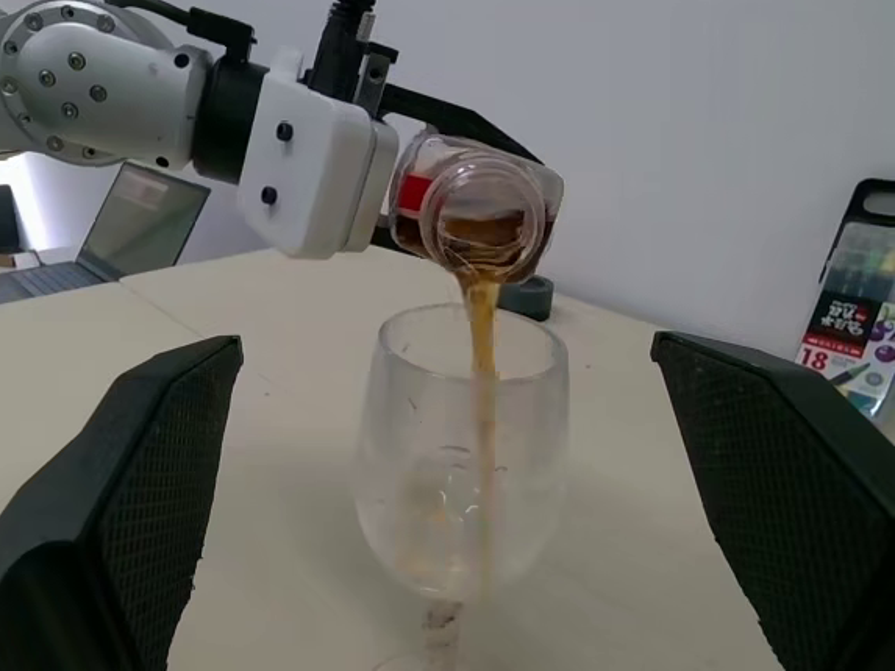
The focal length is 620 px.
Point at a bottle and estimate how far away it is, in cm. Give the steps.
Location: (466, 188)
Edge pixels: (393, 183), (549, 238)
Size in pixels = sqrt((549 - 393)**2 + (238 - 183)**2) = 165 px
Physical size ~ 4.9 cm
Distance = focal length * physical size / size in pixels = 620 * 4.9 / 165 = 18.4 cm
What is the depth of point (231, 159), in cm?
22.6
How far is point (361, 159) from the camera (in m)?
0.186
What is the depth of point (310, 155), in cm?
18.4
